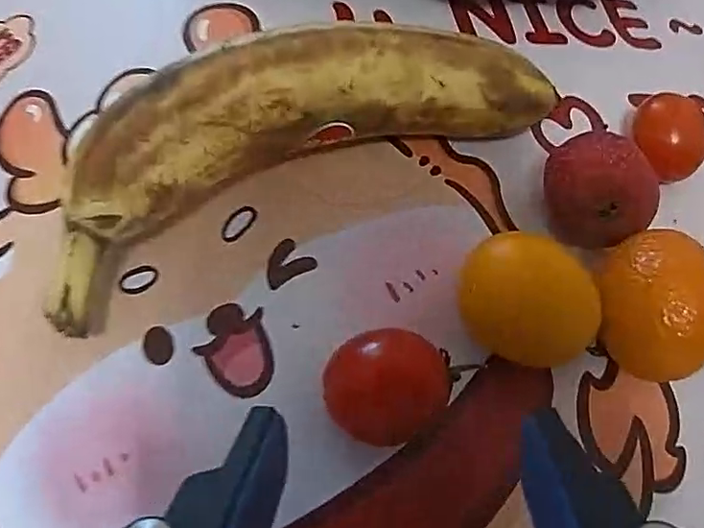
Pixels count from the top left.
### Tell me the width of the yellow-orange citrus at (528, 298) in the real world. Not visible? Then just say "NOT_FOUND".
~3.7 cm

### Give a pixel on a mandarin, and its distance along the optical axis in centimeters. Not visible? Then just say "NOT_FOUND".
(663, 300), 13.2 cm

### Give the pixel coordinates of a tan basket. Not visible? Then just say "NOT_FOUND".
NOT_FOUND

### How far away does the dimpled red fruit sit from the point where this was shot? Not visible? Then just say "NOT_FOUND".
~15.0 cm

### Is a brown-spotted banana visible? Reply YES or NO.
YES

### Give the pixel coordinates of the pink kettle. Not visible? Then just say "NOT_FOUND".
NOT_FOUND

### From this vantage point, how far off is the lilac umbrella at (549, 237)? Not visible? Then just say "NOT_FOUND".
NOT_FOUND

